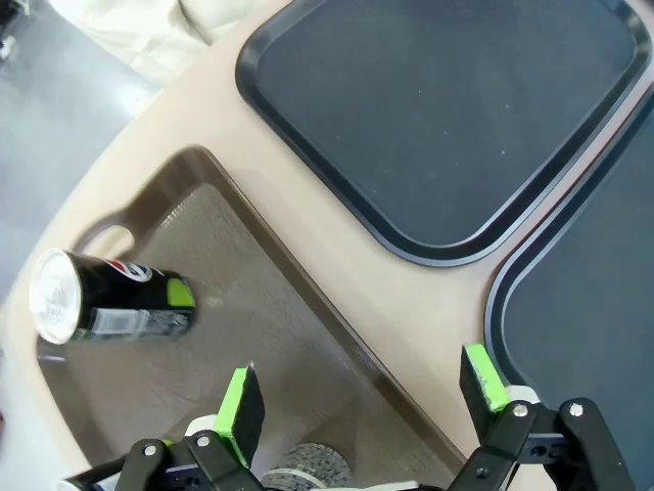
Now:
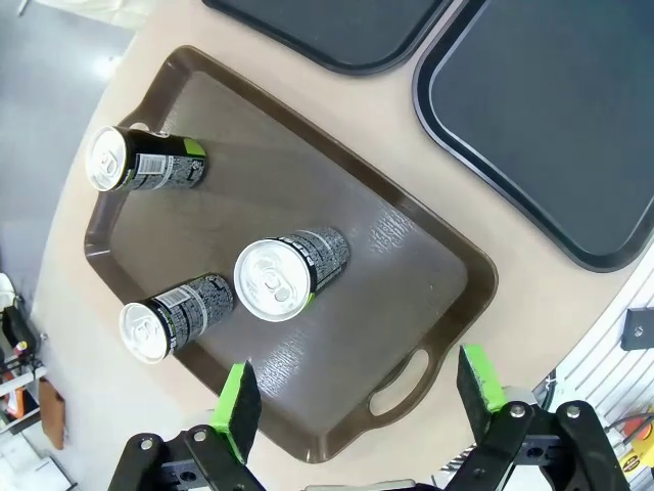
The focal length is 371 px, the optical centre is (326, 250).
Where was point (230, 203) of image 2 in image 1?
[212, 371]
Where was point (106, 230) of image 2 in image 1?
hidden
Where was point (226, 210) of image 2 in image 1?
[205, 378]
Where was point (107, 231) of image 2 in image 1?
hidden
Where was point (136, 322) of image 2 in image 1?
out of view
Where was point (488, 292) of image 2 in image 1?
out of view
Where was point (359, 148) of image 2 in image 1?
[392, 357]
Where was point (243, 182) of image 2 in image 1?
[234, 354]
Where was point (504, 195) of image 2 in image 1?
hidden
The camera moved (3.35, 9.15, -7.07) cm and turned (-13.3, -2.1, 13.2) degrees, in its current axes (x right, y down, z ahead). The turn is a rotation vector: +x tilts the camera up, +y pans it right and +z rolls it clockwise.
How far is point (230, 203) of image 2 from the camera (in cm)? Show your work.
Same point in image 1: (212, 371)
Lens distortion: too large to triangulate
Depth ≈ 35.2 cm
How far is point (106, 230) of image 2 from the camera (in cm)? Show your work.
Same point in image 1: hidden, so can't triangulate
Depth ≈ 40.2 cm
